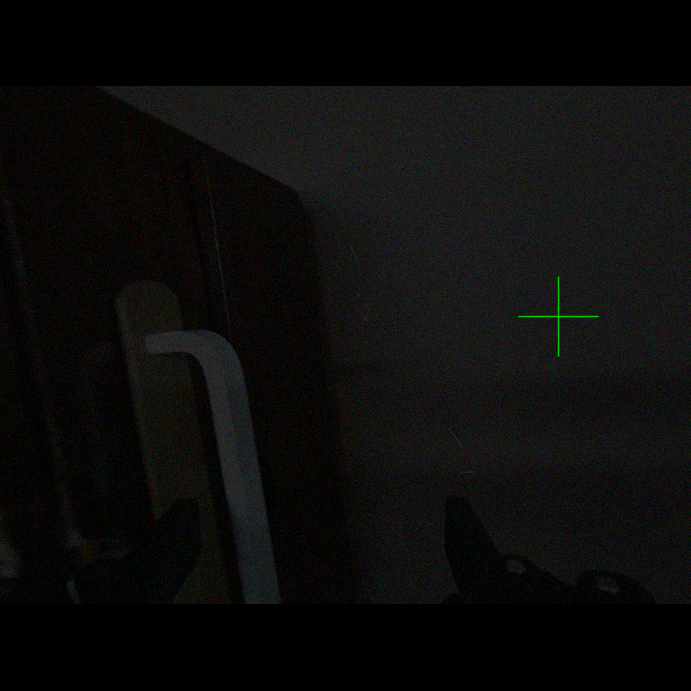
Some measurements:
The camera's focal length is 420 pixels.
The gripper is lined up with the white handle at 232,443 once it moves 31 mm left and 30 mm up.
